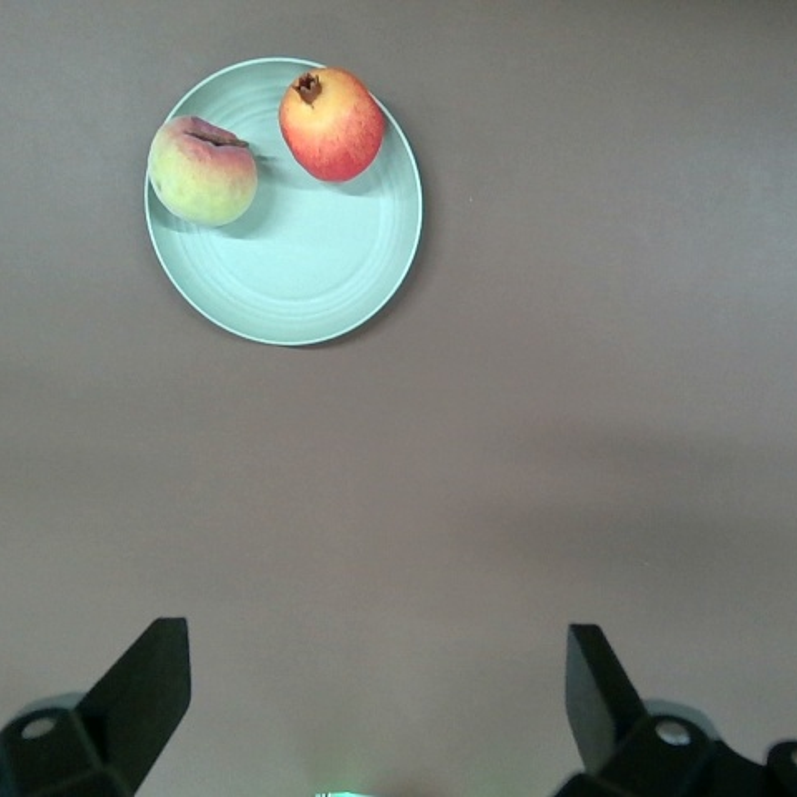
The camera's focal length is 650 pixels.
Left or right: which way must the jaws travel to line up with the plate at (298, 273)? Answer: Left
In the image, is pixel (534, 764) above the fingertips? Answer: No
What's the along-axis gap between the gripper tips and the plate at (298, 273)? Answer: 0.405 m
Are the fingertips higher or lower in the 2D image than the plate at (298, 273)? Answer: Lower
